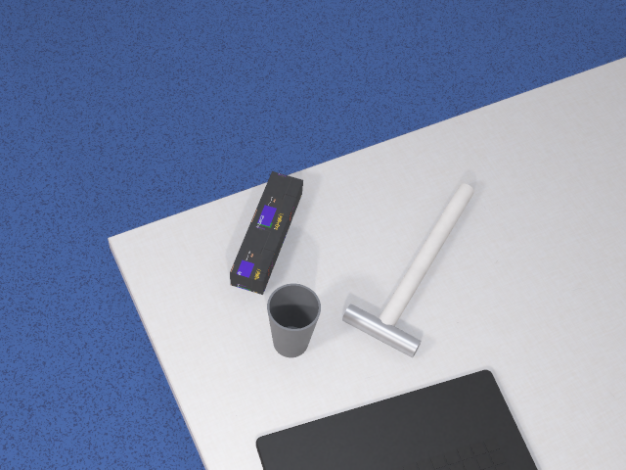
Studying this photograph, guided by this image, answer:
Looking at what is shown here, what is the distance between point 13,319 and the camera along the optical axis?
2.341 meters

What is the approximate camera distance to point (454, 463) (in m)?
1.244

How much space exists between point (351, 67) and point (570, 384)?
1.699 metres

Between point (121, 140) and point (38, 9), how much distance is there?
1.874 ft

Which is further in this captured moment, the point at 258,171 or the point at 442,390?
the point at 258,171

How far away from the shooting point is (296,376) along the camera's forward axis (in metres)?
1.310

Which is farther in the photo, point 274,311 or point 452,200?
point 452,200

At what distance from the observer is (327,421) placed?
1264mm

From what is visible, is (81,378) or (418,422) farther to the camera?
(81,378)

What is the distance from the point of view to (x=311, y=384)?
1305 millimetres

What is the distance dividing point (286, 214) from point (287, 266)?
7.5 centimetres

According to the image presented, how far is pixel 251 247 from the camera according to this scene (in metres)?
1.372

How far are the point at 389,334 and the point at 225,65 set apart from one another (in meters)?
1.673

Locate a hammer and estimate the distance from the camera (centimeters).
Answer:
(410,283), 137.1 centimeters

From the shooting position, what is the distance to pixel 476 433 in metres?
1.268

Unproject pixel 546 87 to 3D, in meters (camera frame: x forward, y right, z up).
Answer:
(1.625, 0.391, 0.247)

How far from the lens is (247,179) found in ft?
8.569

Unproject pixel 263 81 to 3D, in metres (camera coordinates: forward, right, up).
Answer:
(2.806, -0.143, 0.443)
